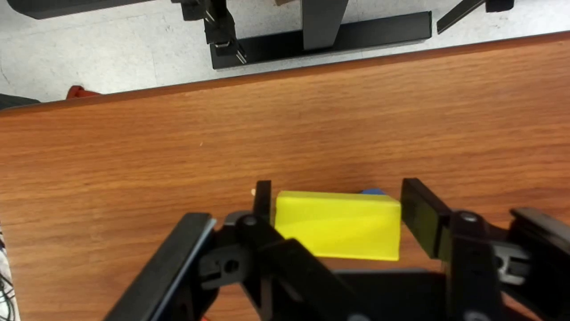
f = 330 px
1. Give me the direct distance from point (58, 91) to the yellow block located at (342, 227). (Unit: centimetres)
My estimate is 117.0 cm.
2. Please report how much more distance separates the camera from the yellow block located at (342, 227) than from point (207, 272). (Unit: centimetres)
4.3 cm farther.
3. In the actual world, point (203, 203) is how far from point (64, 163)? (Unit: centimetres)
Straight line: 10.1 cm.
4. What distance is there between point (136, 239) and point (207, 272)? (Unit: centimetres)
About 14.2 cm apart.
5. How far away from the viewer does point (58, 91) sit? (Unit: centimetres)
Its depth is about 102.5 cm.
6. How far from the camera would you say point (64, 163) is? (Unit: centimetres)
I'd say 22.7 cm.
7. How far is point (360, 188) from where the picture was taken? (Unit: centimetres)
Approximately 21.2 cm.
